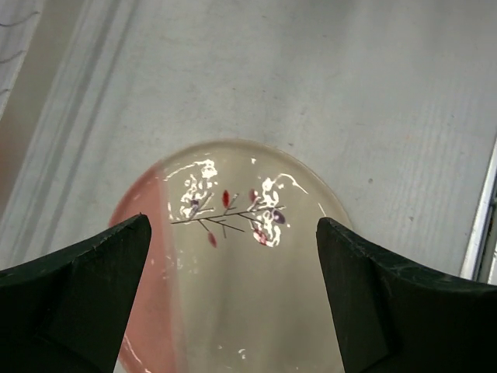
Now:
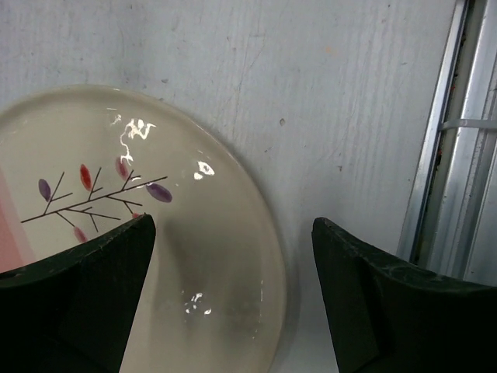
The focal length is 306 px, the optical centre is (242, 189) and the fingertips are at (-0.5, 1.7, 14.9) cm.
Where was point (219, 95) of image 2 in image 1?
[327, 158]
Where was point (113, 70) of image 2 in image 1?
[257, 133]
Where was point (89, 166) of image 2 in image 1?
[230, 192]
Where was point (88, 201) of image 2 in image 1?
[223, 215]
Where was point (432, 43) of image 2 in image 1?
[484, 143]
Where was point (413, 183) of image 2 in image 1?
[469, 238]
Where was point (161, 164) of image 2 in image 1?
[283, 197]
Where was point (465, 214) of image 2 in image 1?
out of view
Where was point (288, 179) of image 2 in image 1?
[371, 221]
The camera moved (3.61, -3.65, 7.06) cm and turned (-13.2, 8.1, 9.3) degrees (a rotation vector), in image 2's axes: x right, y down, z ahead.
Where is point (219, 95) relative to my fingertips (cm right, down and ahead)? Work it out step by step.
In image 1: (327, 158)
Lens distortion: small
Corrected for the turn = (327, 158) rotated by (13.2, -8.1, -9.3) degrees = (273, 75)
Disparity in x = 273 − 219 = 54 px
Pixels from centre = 273 − 242 = 31 px
Depth = (focal length × move right − pixels from centre × move ahead) ÷ disparity = (306 × 3.61 − 31 × 7.06) ÷ 54 = (1104.66 − 218.86) ÷ 54 = 885.8 ÷ 54 = 16.4 cm
Right of the camera = (x − centre x) × depth ÷ focal length = (219 − 242) × 16.4 ÷ 306 = -1.2 cm
Down from the camera = (y − centre y) × depth ÷ focal length = (95 − 189) × 16.4 ÷ 306 = -5.0 cm
From the fingertips = (right, down, depth) − fingertips = (-1.2, -5.0, 16.4) − (-0.5, 1.7, 14.9) = (-0.7, -6.7, 1.5) cm
Is that point where the fingertips would close? no
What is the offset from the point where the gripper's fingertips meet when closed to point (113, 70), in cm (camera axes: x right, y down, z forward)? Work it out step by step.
In image 1: (257, 133)
Lens distortion: small
Corrected for the turn = (257, 133) rotated by (13.2, -8.1, -9.3) degrees = (197, 57)
Disparity in x = 197 − 113 = 84 px
Pixels from centre = 197 − 242 = -45 px
Depth = (focal length × move right − pixels from centre × move ahead) ÷ disparity = (306 × 3.61 − (-45) × 7.06) ÷ 84 = (1104.66 − (-317.7)) ÷ 84 = 1422.36 ÷ 84 = 16.9 cm
Right of the camera = (x − centre x) × depth ÷ focal length = (113 − 242) × 16.9 ÷ 306 = -7.1 cm
Down from the camera = (y − centre y) × depth ÷ focal length = (70 − 189) × 16.9 ÷ 306 = -6.6 cm
From the fingertips = (right, down, depth) − fingertips = (-7.1, -6.6, 16.9) − (-0.5, 1.7, 14.9) = (-6.6, -8.3, 2.0) cm
Is that point where the fingertips would close? no
